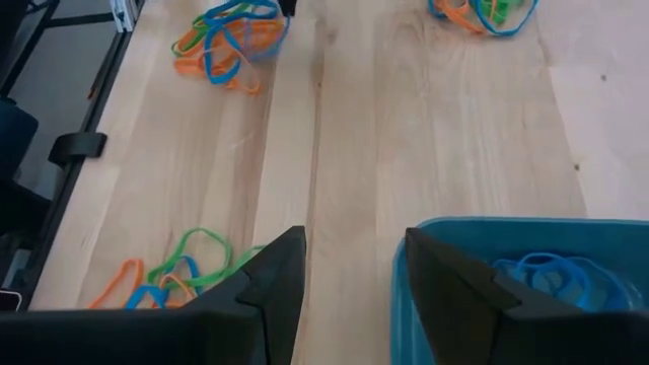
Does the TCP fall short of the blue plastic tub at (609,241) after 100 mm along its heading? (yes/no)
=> no
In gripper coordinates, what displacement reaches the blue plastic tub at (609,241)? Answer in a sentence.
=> It's 140 mm to the right, 33 mm down and 55 mm forward in the gripper's frame.
